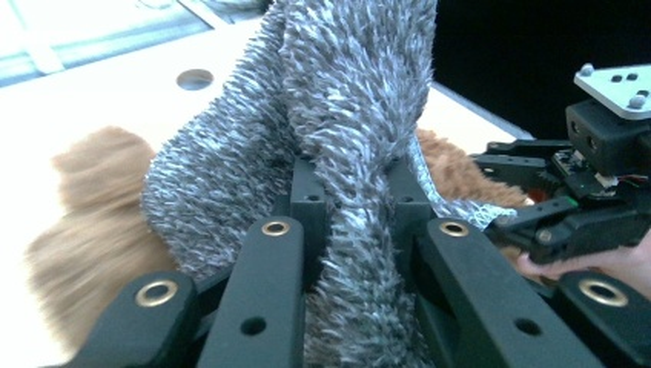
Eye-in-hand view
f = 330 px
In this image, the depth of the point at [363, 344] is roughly 7.9 cm.
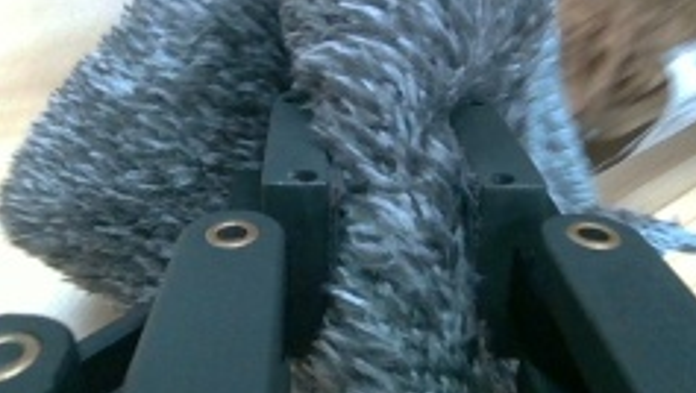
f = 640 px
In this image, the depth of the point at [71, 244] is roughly 11.4 cm.
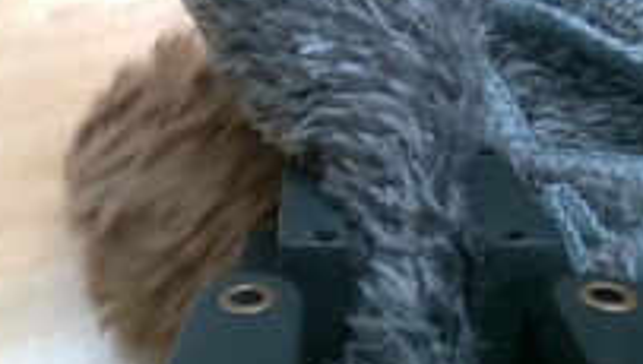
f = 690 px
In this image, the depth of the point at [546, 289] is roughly 7.8 cm.
